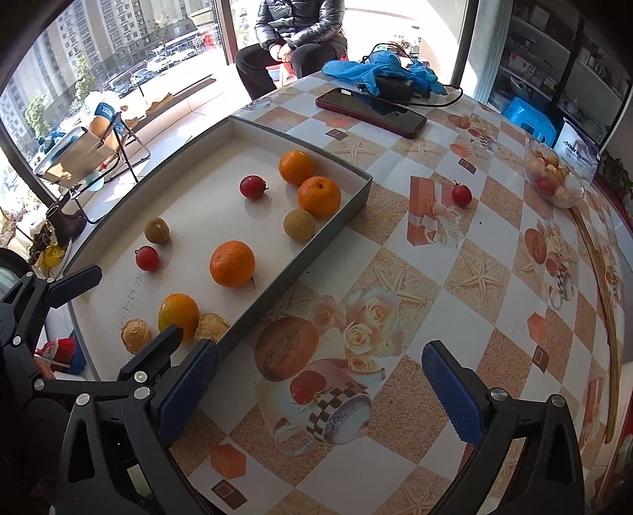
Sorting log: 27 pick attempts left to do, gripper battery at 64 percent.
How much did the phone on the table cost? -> Can't tell from the photo
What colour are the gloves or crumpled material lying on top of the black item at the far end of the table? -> Blue
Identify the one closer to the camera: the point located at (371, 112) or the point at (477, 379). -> the point at (477, 379)
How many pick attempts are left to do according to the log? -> There are 27 pick attempts left to do.
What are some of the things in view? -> Tray, fruit, table, phone, bowl, seated person, gripper jaws
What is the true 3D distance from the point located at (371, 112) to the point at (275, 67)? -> 1344 millimetres
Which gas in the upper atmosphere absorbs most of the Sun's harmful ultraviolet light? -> Ozone
